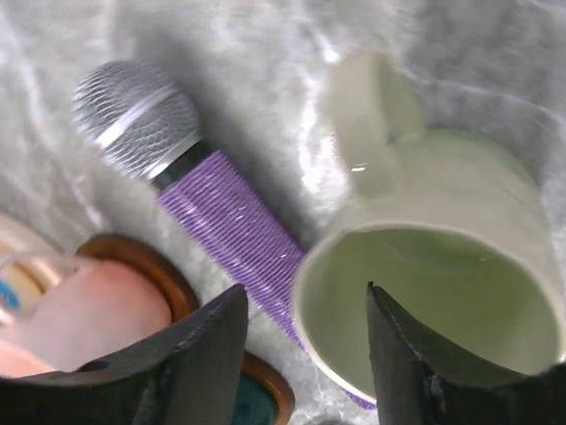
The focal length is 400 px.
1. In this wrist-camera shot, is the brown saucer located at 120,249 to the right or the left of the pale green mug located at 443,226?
left
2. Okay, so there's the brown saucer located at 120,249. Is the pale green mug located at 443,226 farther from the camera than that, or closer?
closer
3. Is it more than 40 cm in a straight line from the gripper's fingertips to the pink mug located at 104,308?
No.
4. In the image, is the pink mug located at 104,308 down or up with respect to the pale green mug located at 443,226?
down
